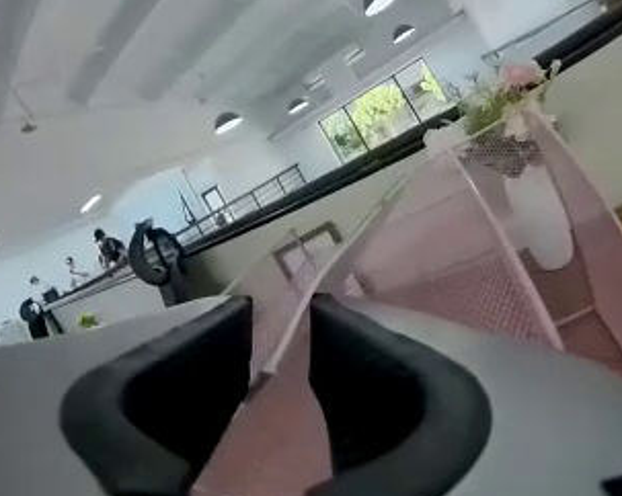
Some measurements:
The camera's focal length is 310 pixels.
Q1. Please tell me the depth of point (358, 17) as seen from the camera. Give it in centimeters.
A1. 478.2

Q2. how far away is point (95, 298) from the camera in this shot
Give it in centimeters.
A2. 152.9

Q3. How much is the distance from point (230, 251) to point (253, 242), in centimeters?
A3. 9.0

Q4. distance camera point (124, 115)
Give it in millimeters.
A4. 4252

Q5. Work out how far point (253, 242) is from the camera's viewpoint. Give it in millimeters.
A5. 840

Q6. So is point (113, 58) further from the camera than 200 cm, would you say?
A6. Yes

